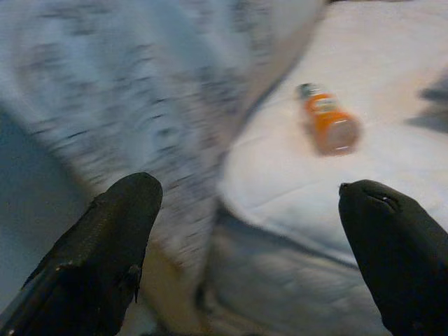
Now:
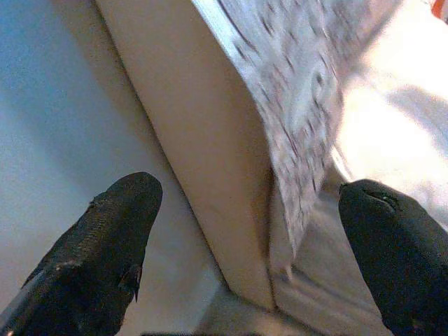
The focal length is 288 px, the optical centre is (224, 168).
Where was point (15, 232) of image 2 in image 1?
out of view
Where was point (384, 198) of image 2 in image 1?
on the gripper
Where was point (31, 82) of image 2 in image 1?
out of view
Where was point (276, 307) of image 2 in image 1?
out of view
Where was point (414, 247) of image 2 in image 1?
on the gripper
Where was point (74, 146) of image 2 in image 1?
out of view
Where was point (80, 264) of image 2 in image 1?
on the gripper
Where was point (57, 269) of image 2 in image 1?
on the gripper
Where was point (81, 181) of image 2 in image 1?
out of view
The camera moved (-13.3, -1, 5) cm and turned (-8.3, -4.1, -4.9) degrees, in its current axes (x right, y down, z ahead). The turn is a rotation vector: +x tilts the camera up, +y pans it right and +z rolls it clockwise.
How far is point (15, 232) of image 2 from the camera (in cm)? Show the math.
Match in image 1: out of view, so can't triangulate
Depth by eye ~ 26.1 cm
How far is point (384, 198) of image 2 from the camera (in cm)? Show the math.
Match in image 1: it moves with the camera, so can't triangulate
Depth by eye ~ 7.9 cm
